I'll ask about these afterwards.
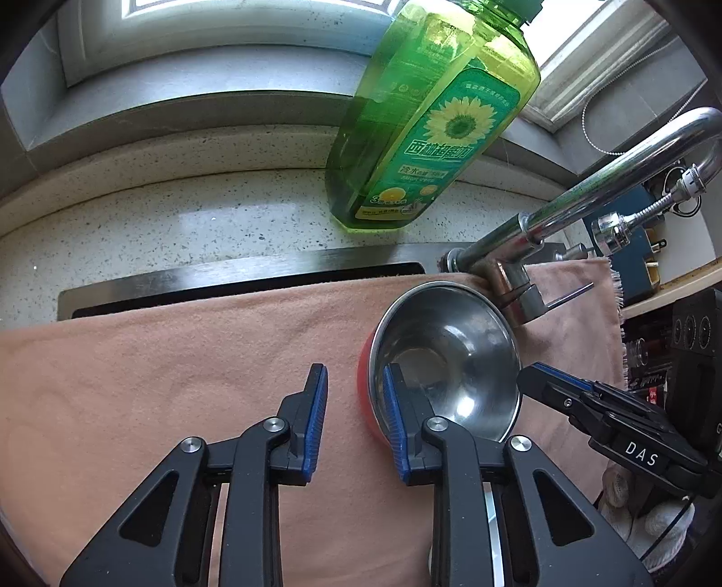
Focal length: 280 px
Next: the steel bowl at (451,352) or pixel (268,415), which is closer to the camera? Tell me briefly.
Pixel (268,415), it seems.
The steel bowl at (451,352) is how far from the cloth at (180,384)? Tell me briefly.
~181 millimetres
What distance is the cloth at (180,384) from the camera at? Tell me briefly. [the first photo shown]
Approximately 142 millimetres.
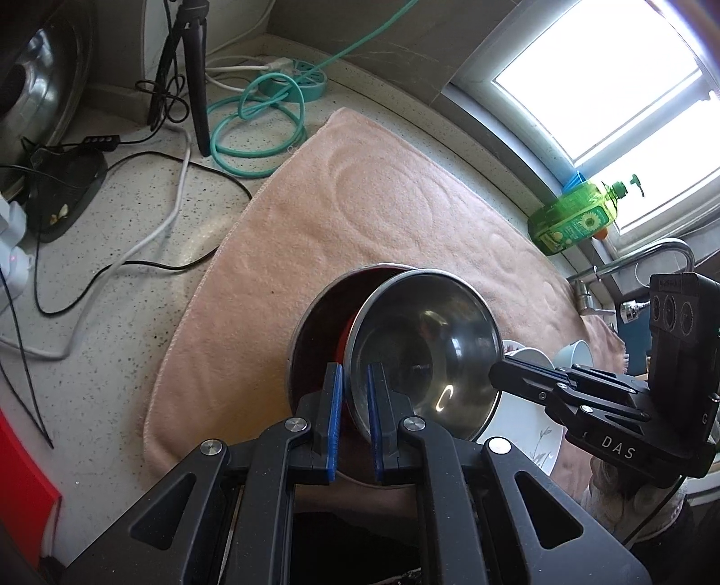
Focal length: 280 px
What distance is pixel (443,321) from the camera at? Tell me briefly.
178 millimetres or so.
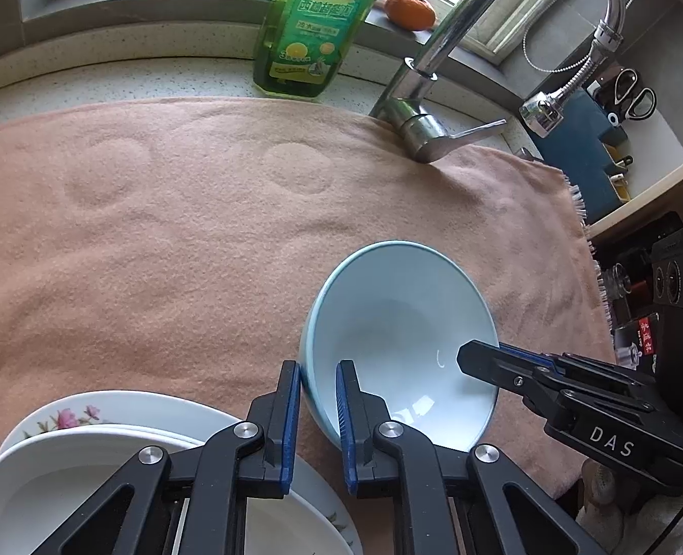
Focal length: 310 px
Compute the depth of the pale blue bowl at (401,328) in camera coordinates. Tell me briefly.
Its depth is about 170 millimetres.
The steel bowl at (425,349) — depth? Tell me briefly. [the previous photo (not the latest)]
182 millimetres or so.
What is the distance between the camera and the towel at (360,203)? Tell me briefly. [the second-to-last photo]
Somewhere near 275 millimetres.
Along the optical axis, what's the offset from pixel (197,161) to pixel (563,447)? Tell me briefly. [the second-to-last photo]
Pixel (563,447) is 67 millimetres farther back.
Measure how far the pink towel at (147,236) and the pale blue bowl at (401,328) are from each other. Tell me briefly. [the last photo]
About 154 millimetres, straight-line.
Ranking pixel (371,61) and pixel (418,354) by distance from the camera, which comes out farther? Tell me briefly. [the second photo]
Pixel (371,61) is the farther one.
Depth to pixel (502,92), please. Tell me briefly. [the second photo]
Estimated at 400 millimetres.
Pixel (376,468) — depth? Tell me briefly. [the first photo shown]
163 millimetres from the camera.
